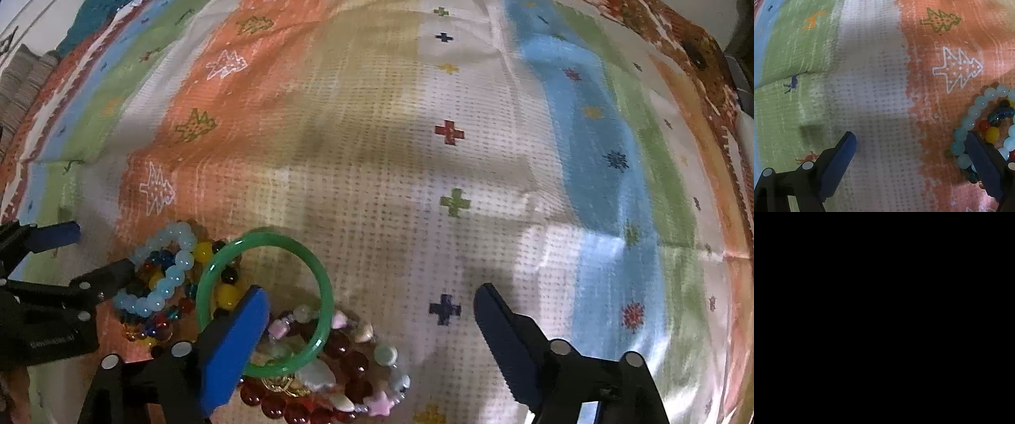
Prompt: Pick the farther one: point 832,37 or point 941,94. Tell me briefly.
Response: Of point 832,37 and point 941,94, the one sitting further away is point 832,37.

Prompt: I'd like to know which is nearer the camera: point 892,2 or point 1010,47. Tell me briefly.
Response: Comparing how far point 892,2 and point 1010,47 are from the camera, the nearer is point 1010,47.

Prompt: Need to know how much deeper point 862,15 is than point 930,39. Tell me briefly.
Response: The difference in camera distance, point 862,15 minus point 930,39, is 2.4 centimetres.

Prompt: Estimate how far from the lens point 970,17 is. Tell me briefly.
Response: Along the camera's viewing axis, point 970,17 is 12.6 centimetres out.

